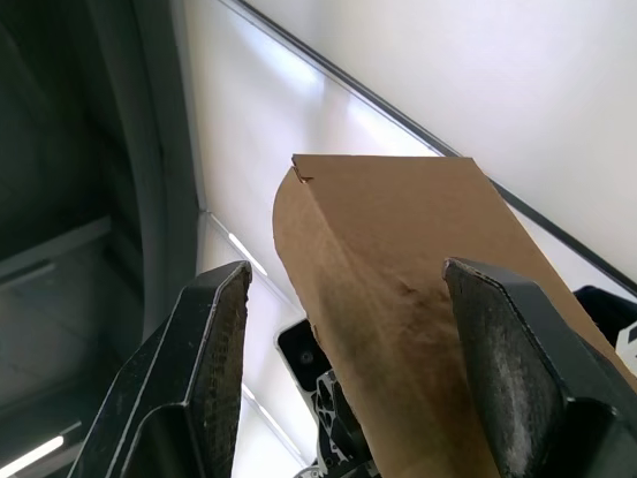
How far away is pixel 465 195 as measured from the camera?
14.2 centimetres

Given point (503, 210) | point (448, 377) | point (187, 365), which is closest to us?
point (187, 365)

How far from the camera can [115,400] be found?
0.204 ft

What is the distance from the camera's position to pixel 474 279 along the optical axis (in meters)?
0.09

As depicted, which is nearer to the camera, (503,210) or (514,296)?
(514,296)

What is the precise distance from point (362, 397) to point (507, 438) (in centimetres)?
3.4

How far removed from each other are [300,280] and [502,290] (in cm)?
6.0

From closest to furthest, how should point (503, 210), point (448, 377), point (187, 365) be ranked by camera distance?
1. point (187, 365)
2. point (448, 377)
3. point (503, 210)

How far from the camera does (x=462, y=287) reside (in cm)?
9.0

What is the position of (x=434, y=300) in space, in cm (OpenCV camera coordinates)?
(2.7, 1.4, 10.4)

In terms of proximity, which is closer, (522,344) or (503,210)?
(522,344)

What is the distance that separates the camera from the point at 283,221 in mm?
133

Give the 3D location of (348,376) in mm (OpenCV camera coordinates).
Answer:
(7, 32, 104)

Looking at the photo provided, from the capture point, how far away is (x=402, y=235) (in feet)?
0.39

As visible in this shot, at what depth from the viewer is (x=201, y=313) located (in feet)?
0.24

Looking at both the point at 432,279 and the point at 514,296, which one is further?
the point at 432,279

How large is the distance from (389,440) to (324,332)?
3.0 centimetres

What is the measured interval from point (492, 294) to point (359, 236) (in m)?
0.04

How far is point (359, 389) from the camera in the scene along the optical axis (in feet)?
0.33

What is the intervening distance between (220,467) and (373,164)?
95mm

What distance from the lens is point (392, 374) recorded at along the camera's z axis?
3.74 inches

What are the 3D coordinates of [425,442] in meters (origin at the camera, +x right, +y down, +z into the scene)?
(0.021, 0.040, 0.087)
